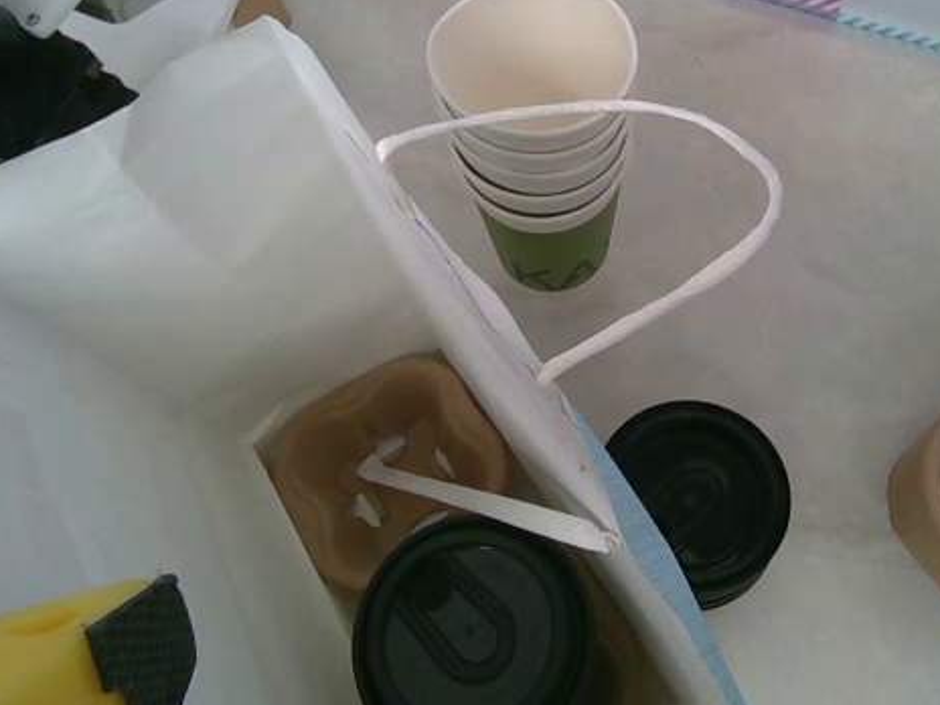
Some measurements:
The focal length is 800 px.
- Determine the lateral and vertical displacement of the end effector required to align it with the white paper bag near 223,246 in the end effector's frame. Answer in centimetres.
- 11.8 centimeters to the left and 2.3 centimeters down
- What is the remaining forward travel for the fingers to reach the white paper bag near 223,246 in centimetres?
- 18.1 centimeters
